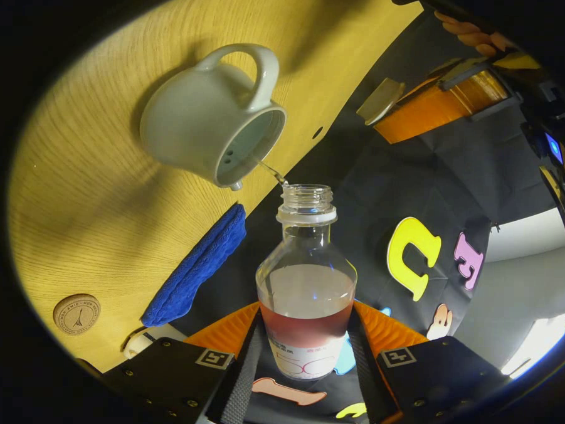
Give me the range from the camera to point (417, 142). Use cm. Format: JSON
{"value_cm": 73.3}
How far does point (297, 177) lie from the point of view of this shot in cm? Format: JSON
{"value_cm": 65.2}
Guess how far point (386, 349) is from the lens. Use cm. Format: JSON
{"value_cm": 6.5}
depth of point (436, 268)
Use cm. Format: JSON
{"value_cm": 66.1}
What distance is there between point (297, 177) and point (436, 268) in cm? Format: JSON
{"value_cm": 73.9}
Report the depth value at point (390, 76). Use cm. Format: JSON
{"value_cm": 54.3}
